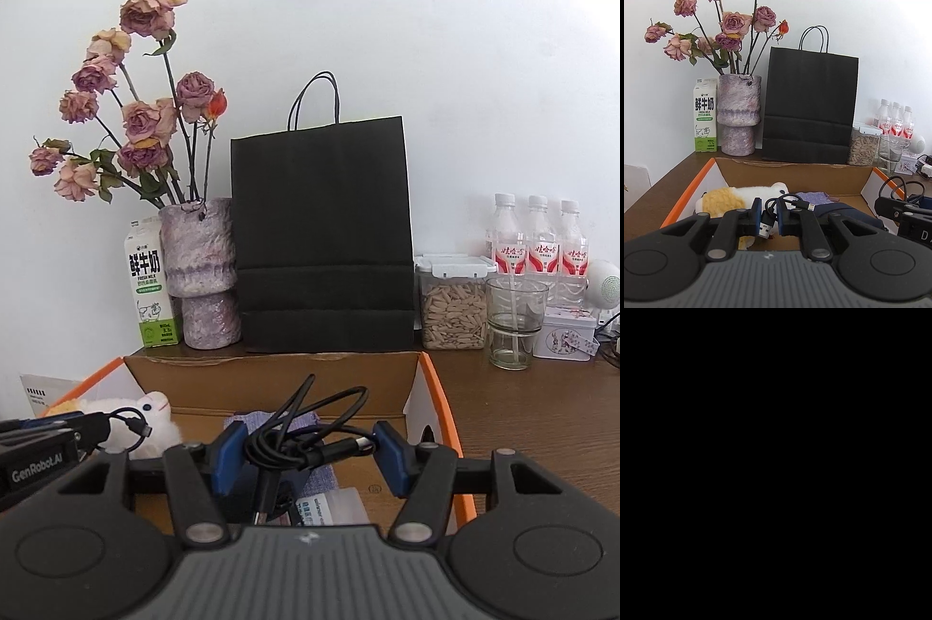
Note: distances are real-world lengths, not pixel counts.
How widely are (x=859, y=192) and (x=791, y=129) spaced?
249mm

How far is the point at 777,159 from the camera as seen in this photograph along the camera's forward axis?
0.517 meters

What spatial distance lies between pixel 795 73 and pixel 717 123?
286 mm

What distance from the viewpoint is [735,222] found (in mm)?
84

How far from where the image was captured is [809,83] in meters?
0.456

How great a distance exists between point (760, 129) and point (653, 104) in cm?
47.7

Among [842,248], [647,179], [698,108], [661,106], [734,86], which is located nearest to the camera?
[842,248]

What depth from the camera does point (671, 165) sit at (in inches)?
26.38

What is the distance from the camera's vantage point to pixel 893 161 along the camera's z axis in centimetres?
46.0

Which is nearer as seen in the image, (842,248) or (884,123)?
(842,248)

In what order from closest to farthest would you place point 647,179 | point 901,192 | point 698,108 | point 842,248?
1. point 842,248
2. point 901,192
3. point 698,108
4. point 647,179

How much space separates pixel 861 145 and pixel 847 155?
0.055 m

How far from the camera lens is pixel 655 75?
0.539 m

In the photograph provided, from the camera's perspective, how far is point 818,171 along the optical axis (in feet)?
1.088

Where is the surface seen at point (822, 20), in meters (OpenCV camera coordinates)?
(0.160, -0.457, 0.464)

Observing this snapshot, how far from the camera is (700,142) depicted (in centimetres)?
52.4

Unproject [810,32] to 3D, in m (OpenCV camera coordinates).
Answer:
(0.110, -0.400, 0.473)

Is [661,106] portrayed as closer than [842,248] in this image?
No

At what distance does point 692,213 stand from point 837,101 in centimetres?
43.8

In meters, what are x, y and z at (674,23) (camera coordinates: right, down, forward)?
(-0.394, -0.519, 0.462)

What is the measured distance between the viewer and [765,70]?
0.523 metres

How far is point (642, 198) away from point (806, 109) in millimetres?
458
